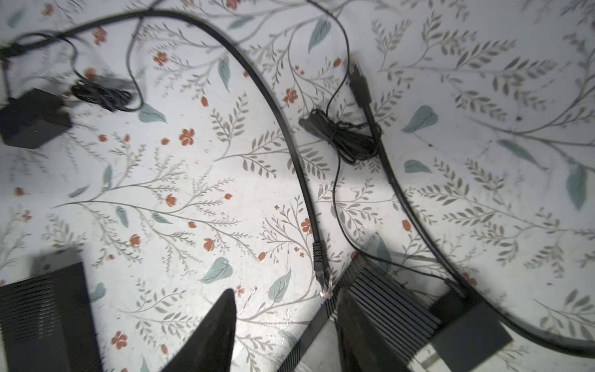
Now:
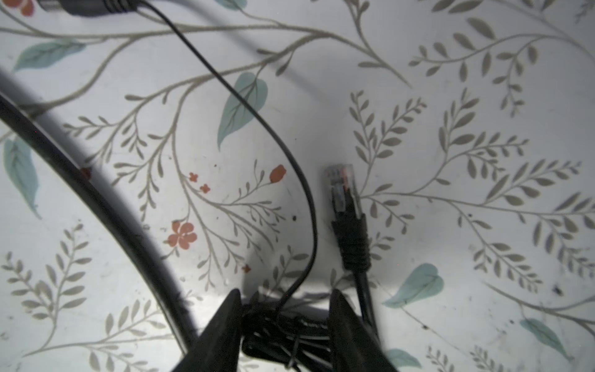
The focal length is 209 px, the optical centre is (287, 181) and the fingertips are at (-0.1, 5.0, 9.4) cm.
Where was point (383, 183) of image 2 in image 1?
[393, 62]
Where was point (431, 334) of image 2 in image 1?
[435, 150]
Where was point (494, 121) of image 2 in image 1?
[453, 24]
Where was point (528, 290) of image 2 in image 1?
[498, 120]
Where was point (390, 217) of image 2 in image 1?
[399, 80]
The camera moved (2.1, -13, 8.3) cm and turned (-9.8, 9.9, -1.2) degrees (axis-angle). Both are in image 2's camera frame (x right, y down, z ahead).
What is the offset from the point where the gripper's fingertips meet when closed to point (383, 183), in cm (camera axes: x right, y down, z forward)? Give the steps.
Match in image 1: (393, 62)
Lens distortion: small, but non-square pixels can throw off triangulation
Depth by eye ≈ 9.7 cm
Right of the camera = (x - centre x) · depth / focal length = (383 - 287) · 9.7 / 209 = 4.5 cm
Down from the camera = (y - centre y) · depth / focal length = (183 - 181) · 9.7 / 209 = 0.1 cm
Offset = (right, down, depth) - fingertips = (4.5, 0.1, 9.7) - (-0.1, 5.0, 9.4) = (4.6, -4.9, 0.3) cm
Between the fingers? no
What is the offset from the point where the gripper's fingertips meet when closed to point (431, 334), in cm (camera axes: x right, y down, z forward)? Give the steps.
Match in image 1: (435, 150)
Lens distortion: small
Without the rotation = (435, 150) rotated by (9.8, -9.9, 1.2) degrees = (391, 120)
Shift in y = 120 - 334 = -214 px
Pixels from centre = 120 - 181 = -61 px
Depth = (focal length · move down - pixels from centre · move ahead) / shift = (209 · (-13) - (-61) · 8.3) / (-214) = (-2717 - (-506.3)) / (-214) = -2210.7 / (-214) = 10.3 cm
Right of the camera ≈ 7.2 cm
Down from the camera ≈ 7.1 cm
Offset = (right, down, depth) - fingertips = (7.2, 7.1, 10.3) - (-0.1, 5.0, 9.4) = (7.3, 2.1, 0.9) cm
Between the fingers? no
